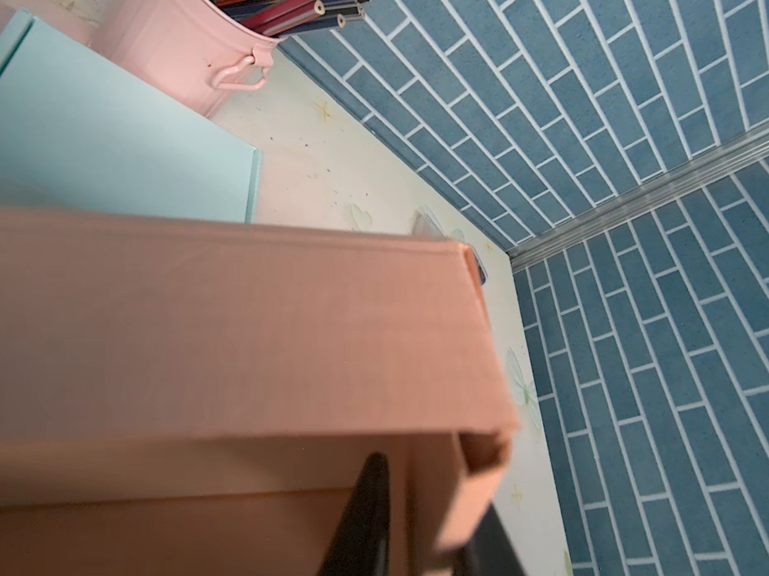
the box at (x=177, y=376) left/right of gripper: left
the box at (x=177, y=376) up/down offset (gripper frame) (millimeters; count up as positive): 46
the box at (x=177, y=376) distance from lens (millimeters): 56
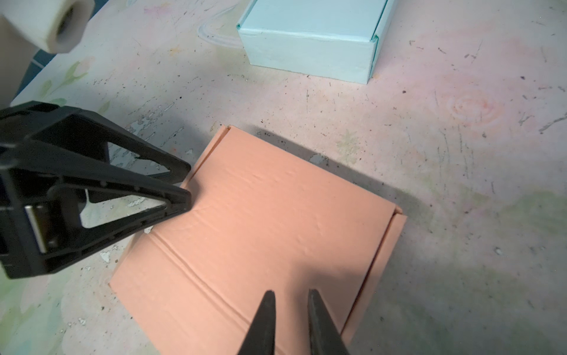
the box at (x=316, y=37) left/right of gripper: right
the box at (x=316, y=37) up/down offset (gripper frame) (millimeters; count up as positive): 120
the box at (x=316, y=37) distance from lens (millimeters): 193
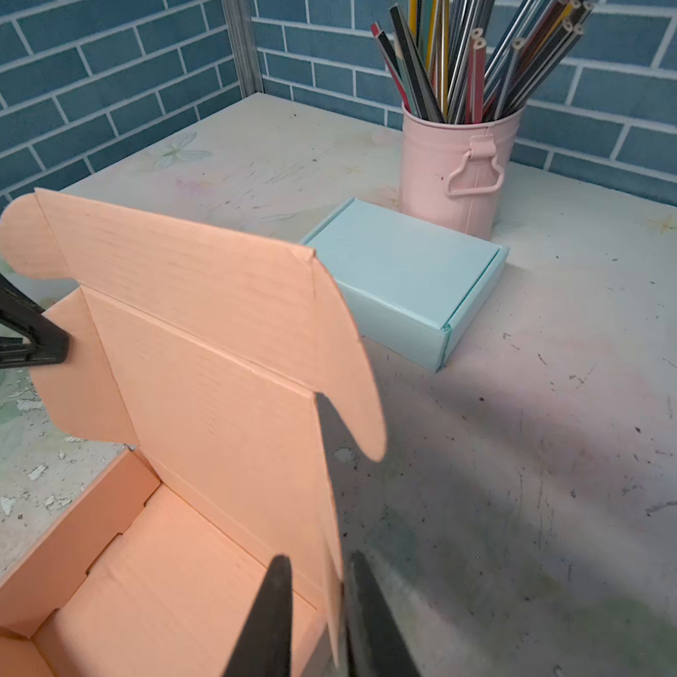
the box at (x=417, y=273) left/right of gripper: right
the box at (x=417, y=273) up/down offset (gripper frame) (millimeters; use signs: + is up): 5
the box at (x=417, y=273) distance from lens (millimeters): 301
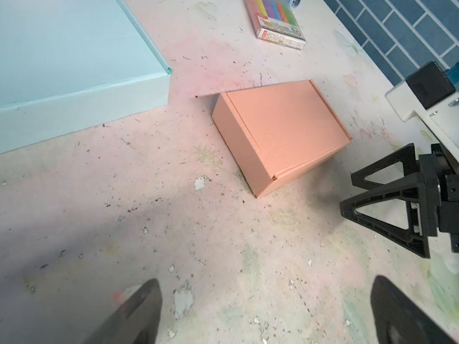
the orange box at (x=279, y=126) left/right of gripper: right
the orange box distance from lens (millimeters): 271
